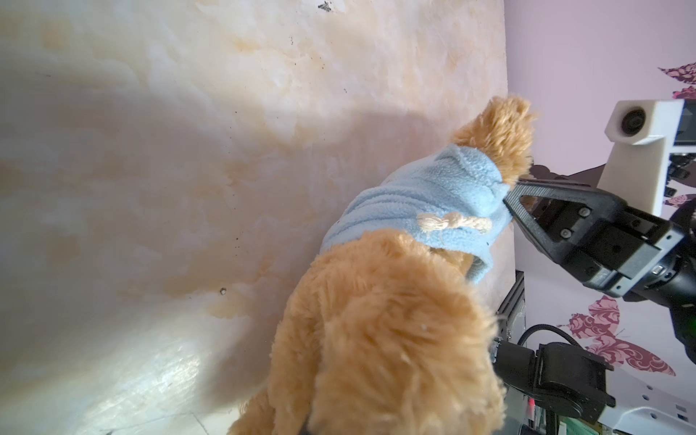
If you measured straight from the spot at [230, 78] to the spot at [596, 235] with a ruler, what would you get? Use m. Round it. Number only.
0.30
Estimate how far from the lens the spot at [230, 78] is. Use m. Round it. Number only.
0.14
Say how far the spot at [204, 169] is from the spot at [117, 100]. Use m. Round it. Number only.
0.04
